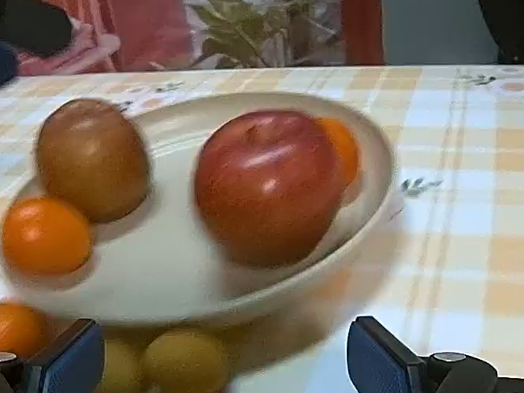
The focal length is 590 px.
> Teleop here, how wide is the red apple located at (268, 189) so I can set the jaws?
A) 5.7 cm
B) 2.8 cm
A
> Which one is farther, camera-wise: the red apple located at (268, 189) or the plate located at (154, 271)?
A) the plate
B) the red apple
A
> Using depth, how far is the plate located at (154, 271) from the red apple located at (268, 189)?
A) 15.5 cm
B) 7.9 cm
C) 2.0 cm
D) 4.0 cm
B
